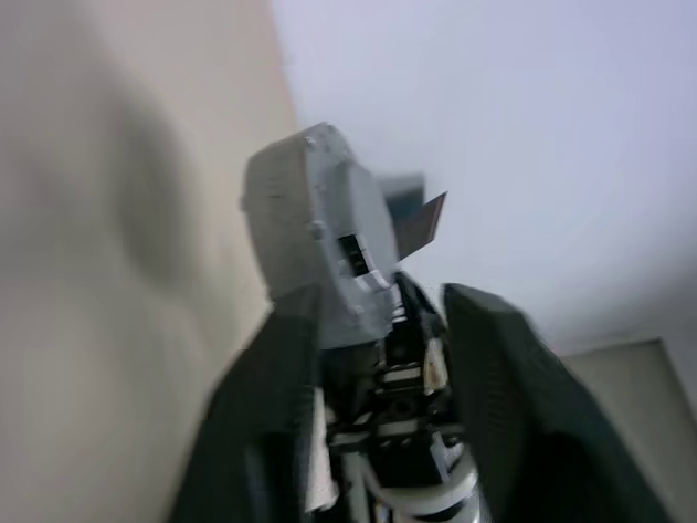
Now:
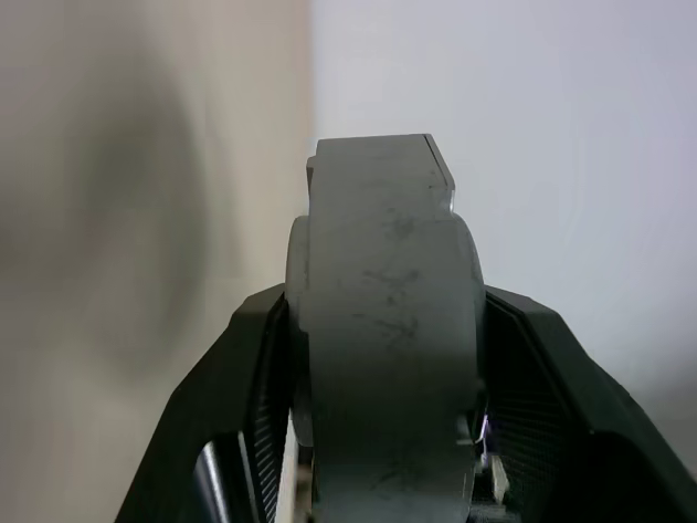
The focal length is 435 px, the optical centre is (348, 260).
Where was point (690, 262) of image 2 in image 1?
out of view
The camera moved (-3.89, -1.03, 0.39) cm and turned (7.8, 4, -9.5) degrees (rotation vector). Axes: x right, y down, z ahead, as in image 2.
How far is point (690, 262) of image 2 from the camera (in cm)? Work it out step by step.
Match in image 1: out of view, so can't triangulate
Depth by eye ≈ 85.2 cm
